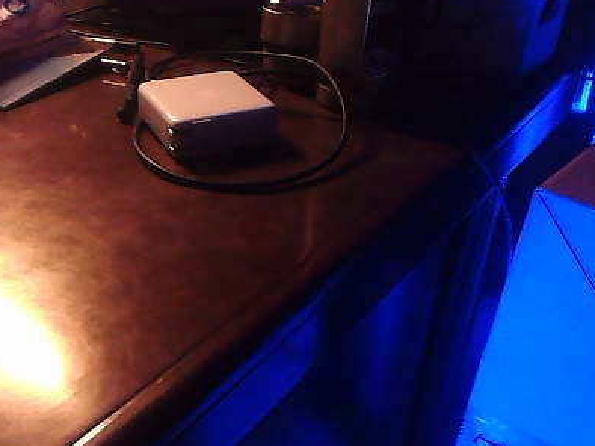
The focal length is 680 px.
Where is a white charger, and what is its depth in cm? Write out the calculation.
Location: (212, 112)
Edge pixels: (144, 122), (274, 104)
Span in the image = sqrt((274 - 144)^2 + (122 - 104)^2) = 131 px
Physical span ≈ 9.4 cm
Depth = focal length * physical span / span in the image = 680 * 9.4 / 131 = 48.8 cm
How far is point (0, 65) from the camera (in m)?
0.594
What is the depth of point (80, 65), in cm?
60.4
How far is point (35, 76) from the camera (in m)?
0.582
